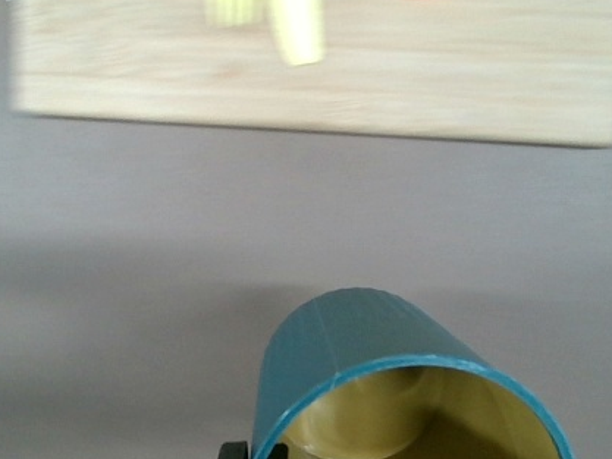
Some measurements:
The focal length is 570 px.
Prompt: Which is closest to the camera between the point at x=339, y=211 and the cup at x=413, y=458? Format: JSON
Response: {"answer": "cup at x=413, y=458"}

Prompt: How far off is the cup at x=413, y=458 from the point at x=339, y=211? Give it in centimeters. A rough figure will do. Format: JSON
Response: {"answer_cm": 15}

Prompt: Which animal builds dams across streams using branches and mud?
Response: The beaver

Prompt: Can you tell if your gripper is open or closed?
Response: No, too little of the gripper is visible to tell whether it's open or closed.

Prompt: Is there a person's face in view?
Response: No, there isn't.

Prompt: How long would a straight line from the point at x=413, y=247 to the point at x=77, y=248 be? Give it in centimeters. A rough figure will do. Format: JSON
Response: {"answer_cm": 19}

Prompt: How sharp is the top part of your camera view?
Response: The top part is blurry and out of focus.

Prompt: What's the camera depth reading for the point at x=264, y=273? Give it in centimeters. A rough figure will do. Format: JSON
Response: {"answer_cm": 32}

